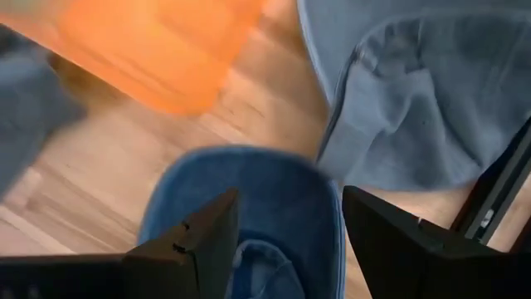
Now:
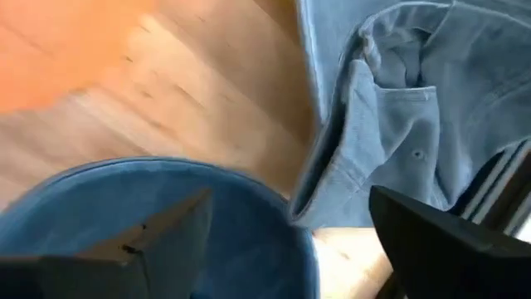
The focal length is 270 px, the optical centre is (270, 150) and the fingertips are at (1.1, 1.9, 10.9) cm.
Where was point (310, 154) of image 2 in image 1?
[324, 128]
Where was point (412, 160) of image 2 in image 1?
[422, 129]
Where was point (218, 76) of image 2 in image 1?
[270, 95]
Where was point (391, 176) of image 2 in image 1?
[409, 144]
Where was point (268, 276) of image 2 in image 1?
[309, 218]
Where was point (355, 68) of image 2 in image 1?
[351, 69]
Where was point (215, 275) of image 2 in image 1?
[276, 220]
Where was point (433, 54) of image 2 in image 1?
[427, 50]
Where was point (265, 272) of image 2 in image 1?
[307, 216]
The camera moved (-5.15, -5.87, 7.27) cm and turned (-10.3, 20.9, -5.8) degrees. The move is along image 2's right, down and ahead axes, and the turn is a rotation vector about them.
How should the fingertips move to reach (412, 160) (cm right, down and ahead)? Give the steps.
Same point in image 1: (422, 129)
Lens distortion: small
With the camera's turn undone = (422, 129) rotated by (10.3, -20.9, 5.8) degrees = (316, 94)
Parallax in x = 316 - 412 = -96 px
Pixels from centre = 316 - 270 = 46 px
Depth = (focal length * move right - pixels from centre * move ahead) / parallax = (270 * (-5.15) - 46 * 7.27) / (-96) = (-1390.5 - 334.42) / (-96) = -1724.92 / (-96) = 18.0 cm
Right of the camera = (x - centre x) * depth / focal length = (412 - 270) * 18.0 / 270 = 9.5 cm
Down from the camera = (y - centre y) * depth / focal length = (160 - 150) * 18.0 / 270 = 0.7 cm
From the fingertips = (right, down, depth) - fingertips = (9.5, 0.7, 18.0) - (1.1, 1.9, 10.9) = (8.4, -1.2, 7.1) cm
Between the fingers? no
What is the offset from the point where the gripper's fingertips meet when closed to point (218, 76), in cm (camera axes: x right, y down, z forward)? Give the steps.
Same point in image 1: (270, 95)
Lens distortion: small
With the camera's turn undone = (270, 95) rotated by (10.3, -20.9, 5.8) degrees = (173, 31)
Parallax in x = 173 - 218 = -45 px
Pixels from centre = 173 - 270 = -97 px
Depth = (focal length * move right - pixels from centre * move ahead) / parallax = (270 * (-5.15) - (-97) * 7.27) / (-45) = (-1390.5 - (-705.19)) / (-45) = -685.31 / (-45) = 15.2 cm
Right of the camera = (x - centre x) * depth / focal length = (218 - 270) * 15.2 / 270 = -2.9 cm
Down from the camera = (y - centre y) * depth / focal length = (76 - 150) * 15.2 / 270 = -4.2 cm
From the fingertips = (right, down, depth) - fingertips = (-2.9, -4.2, 15.2) - (1.1, 1.9, 10.9) = (-4.0, -6.1, 4.3) cm
Between the fingers? no
